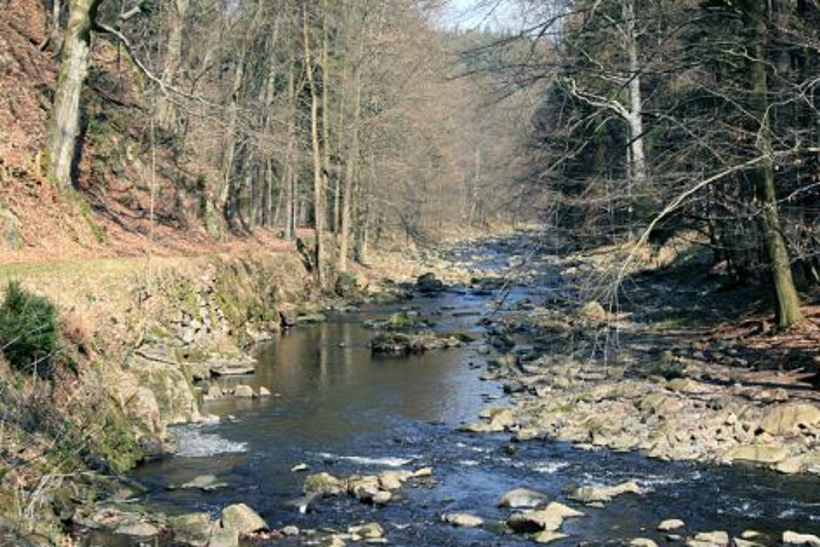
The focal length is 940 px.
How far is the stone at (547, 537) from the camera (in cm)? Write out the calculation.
Endpoints: (532, 538), (566, 535)
Actual size ≈ 36.4 cm
Size in pixels = √((566 - 532)² + (538 - 535)²) = 34 px
Depth = focal length · actual size / size in pixels = 940 · 36.4 / 34 = 1006.4 cm
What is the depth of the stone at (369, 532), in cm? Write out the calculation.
Endpoints: (351, 535), (383, 529)
Actual size ≈ 35.2 cm
Size in pixels = √((383 - 351)² + (535 - 529)²) = 33 px
Depth = focal length · actual size / size in pixels = 940 · 35.2 / 33 = 1002.7 cm
